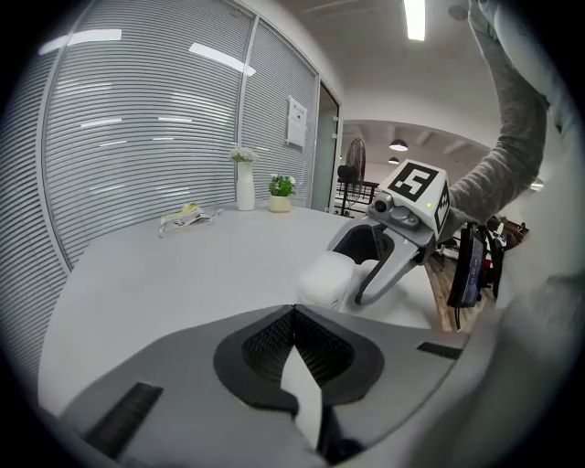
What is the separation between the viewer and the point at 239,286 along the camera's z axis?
0.213 meters

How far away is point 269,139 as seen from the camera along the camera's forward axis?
1034mm

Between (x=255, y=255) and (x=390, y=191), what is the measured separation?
28.1 cm

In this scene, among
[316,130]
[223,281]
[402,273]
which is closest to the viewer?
[402,273]

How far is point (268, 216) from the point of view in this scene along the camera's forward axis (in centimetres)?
60.9

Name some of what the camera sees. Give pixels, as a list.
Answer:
- container (324, 279)

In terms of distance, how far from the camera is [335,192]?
8.648ft

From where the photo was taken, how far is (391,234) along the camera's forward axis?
0.518ft

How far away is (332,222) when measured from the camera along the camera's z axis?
0.581 meters

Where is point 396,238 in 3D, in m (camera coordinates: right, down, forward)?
(0.130, 0.005, 0.151)

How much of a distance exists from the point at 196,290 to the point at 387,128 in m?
3.473

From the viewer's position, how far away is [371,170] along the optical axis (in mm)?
3576

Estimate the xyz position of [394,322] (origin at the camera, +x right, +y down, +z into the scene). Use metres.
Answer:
(0.144, 0.127, 0.150)

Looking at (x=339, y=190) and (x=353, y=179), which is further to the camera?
(x=339, y=190)

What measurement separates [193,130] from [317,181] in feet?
7.471

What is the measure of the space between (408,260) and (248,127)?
3.880 ft

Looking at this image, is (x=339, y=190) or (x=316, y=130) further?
(x=339, y=190)

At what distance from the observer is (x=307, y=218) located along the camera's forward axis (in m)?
0.623
